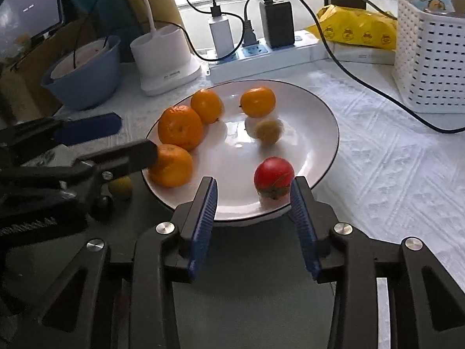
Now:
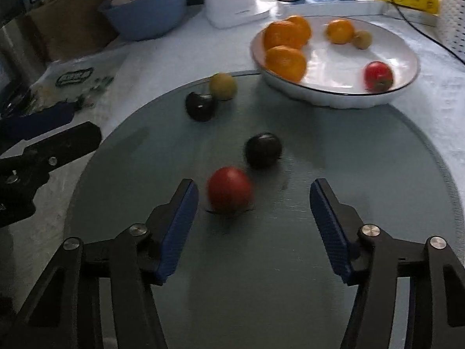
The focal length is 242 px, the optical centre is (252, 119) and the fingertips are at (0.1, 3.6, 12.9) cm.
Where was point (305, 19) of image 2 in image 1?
[217, 90]
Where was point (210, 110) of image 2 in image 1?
[109, 212]
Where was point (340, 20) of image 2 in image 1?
[258, 89]
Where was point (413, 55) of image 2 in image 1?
[337, 132]
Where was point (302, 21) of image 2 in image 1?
[210, 96]
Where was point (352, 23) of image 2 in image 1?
[274, 90]
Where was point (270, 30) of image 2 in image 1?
[163, 120]
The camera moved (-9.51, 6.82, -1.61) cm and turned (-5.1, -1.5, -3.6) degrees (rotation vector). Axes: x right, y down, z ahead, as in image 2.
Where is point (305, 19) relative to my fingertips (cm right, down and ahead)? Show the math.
Same point in image 1: (217, 90)
Lens distortion: small
With the camera's turn undone = (217, 90) rotated by (5.1, 1.5, 3.6) degrees = (226, 66)
Disparity in x = 226 − 305 = -79 px
Pixels from centre = 226 − 252 = -26 px
Depth = (focal length × move right − pixels from centre × move ahead) ÷ disparity = (242 × (-9.51) − (-26) × (-1.61)) ÷ (-79) = (-2301.42 − 41.86) ÷ (-79) = -2343.28 ÷ (-79) = 29.7 cm
Right of the camera ≈ 7.1 cm
Down from the camera ≈ -13.4 cm
Offset = (right, down, depth) − fingertips = (7.1, -13.4, 29.7) − (0.1, 3.6, 12.9) = (7.0, -17.0, 16.8) cm
Between the fingers? no
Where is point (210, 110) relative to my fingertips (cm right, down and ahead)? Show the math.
Same point in image 1: (109, 212)
Lens distortion: too large to triangulate
Depth ≈ 20.5 cm
Right of the camera = (x − centre x) × depth ÷ focal length = (210 − 252) × 20.5 ÷ 242 = -3.6 cm
Down from the camera = (y − centre y) × depth ÷ focal length = (110 − 119) × 20.5 ÷ 242 = -0.8 cm
Offset = (right, down, depth) − fingertips = (-3.6, -0.8, 20.5) − (0.1, 3.6, 12.9) = (-3.7, -4.4, 7.6) cm
Between the fingers? no
